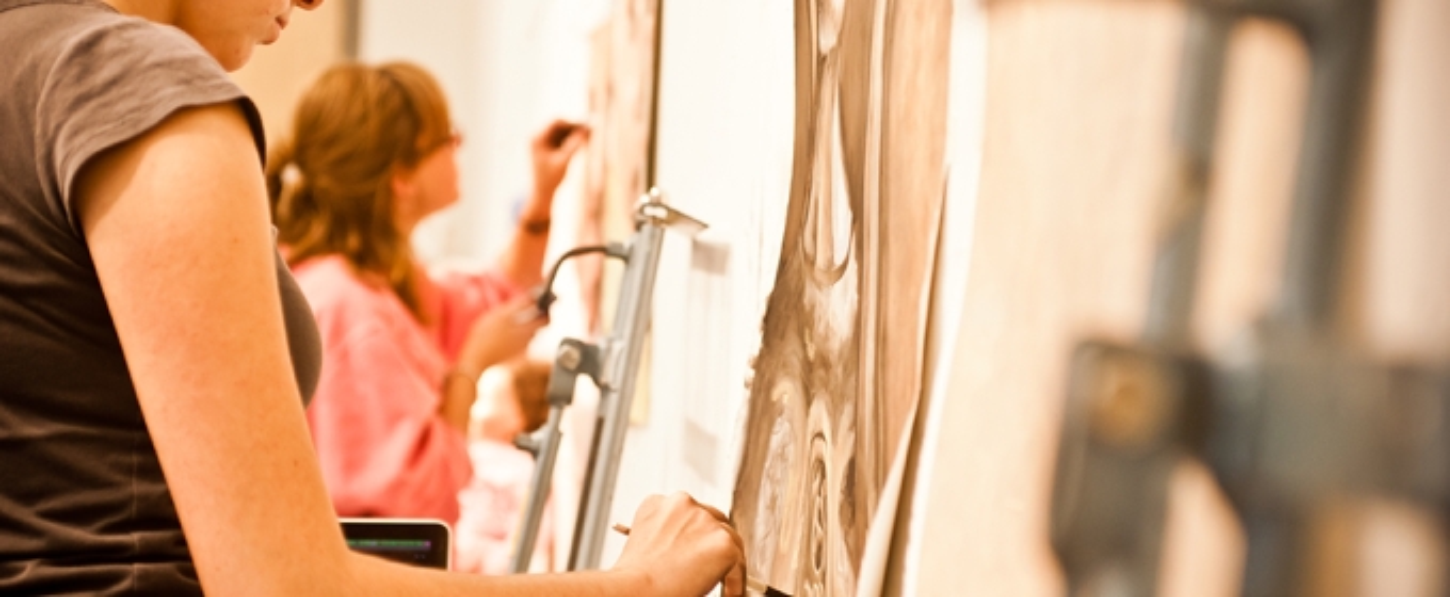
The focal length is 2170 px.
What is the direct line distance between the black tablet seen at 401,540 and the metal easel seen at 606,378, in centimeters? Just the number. 30
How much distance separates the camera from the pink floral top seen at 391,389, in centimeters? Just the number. 347
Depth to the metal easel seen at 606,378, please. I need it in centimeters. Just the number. 255
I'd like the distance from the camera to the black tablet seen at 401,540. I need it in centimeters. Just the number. 251
